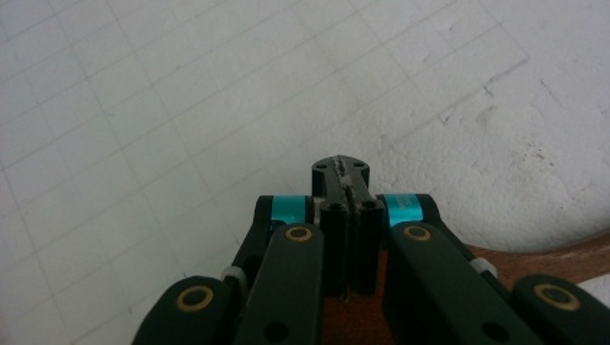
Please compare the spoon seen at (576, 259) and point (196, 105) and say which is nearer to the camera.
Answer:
the spoon seen at (576, 259)
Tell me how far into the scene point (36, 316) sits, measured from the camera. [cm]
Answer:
11.9 cm
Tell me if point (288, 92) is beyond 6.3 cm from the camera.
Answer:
yes
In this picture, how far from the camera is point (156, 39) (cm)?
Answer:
14.1 cm
